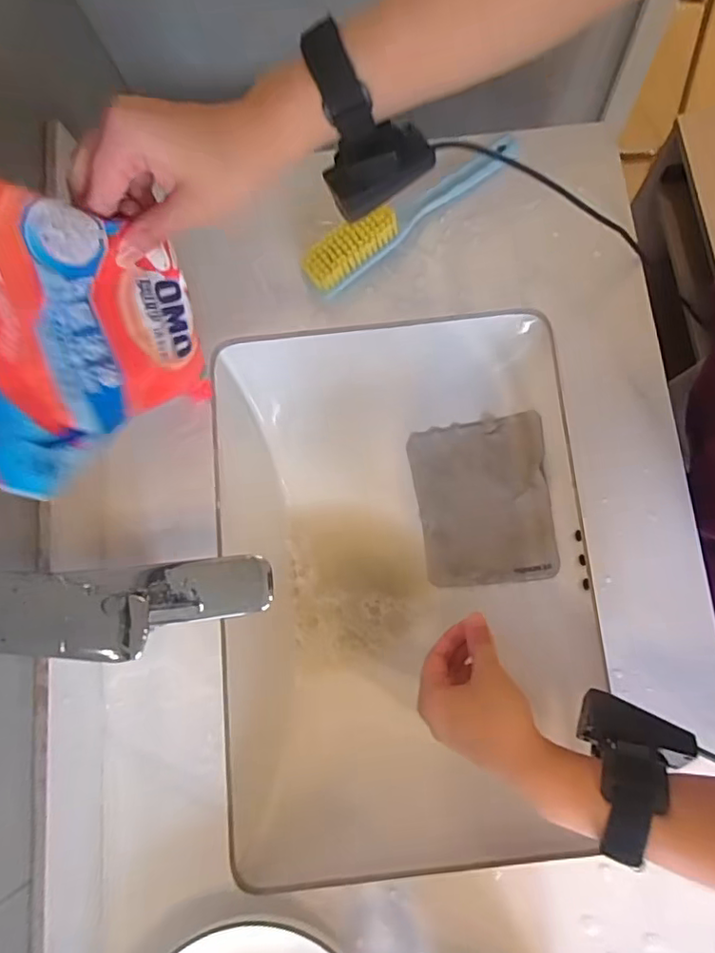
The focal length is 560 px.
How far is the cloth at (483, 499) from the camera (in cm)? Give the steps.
Opposite edges: (472, 421), (497, 583)
Actual span across the view ≈ 16.6 cm
Span in pixels = sqrt((497 - 472)^2 + (583 - 421)^2) = 164 px
Depth = focal length * actual span / span in pixels = 560 * 16.6 / 164 = 56.7 cm
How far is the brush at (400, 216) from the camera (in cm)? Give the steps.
Opposite edges: (309, 284), (504, 136)
Actual span across the view ≈ 22.0 cm
Span in pixels = sqrt((504 - 309)^2 + (284 - 136)^2) = 245 px
Depth = focal length * actual span / span in pixels = 560 * 22.0 / 245 = 50.3 cm
